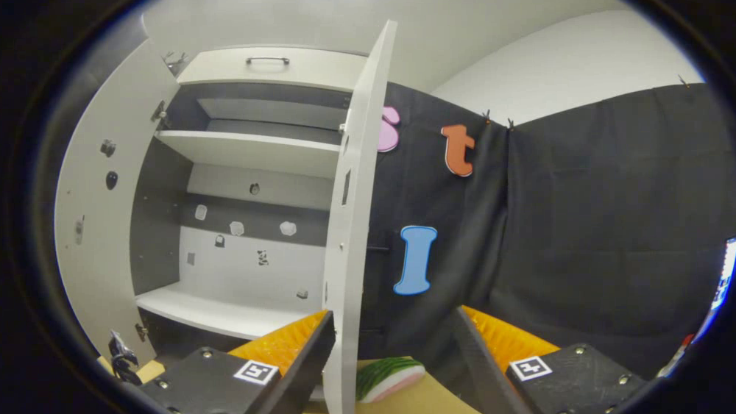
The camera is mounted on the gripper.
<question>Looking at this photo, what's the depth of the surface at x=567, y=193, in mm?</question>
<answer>665 millimetres</answer>
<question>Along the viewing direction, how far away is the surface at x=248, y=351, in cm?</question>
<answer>8.4 centimetres</answer>
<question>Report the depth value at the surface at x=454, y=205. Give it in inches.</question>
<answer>36.9 inches</answer>
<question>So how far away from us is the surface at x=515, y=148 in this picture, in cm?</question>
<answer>96.0 centimetres</answer>
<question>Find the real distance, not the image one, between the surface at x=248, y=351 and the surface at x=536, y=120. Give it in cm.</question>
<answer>127.3 centimetres</answer>
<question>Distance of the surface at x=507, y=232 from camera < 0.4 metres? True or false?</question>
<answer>false</answer>
